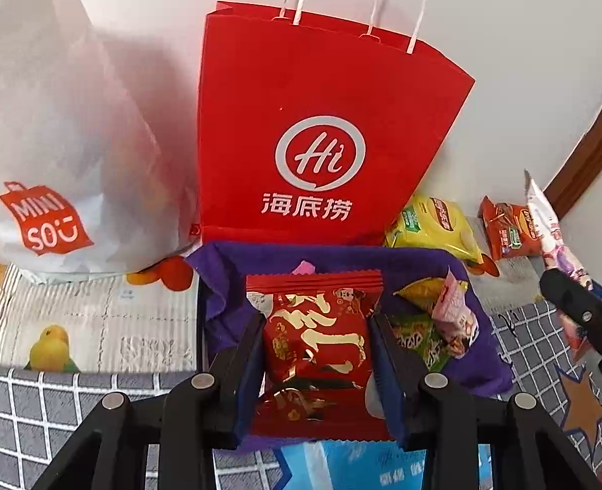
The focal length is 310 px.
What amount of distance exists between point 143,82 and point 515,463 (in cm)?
39.1

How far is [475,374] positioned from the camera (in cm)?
30.0

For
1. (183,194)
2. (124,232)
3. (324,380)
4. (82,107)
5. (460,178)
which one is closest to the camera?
(324,380)

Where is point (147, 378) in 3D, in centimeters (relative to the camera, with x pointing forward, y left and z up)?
(24.3, 14.5, -12.4)

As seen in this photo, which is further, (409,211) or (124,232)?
(409,211)

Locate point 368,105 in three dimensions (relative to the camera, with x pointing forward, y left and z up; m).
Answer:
(0.238, -0.056, 0.119)

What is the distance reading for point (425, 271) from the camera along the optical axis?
0.397 m

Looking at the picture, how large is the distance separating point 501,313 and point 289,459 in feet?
1.171

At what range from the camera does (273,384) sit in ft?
0.318

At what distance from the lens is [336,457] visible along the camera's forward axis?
192 millimetres

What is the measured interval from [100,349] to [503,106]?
61.2 centimetres

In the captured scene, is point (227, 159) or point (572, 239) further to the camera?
point (572, 239)

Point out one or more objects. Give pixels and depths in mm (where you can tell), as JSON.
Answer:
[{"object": "white Miniso plastic bag", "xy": [38, 147]}, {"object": "purple fabric bin", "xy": [474, 362], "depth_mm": 311}, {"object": "pink packet", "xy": [549, 227], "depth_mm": 139}]

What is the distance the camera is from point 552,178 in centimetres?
50.2

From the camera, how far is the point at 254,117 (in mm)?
238

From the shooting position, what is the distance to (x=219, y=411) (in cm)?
6.9

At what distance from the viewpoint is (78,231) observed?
233mm

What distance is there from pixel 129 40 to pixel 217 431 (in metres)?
0.344
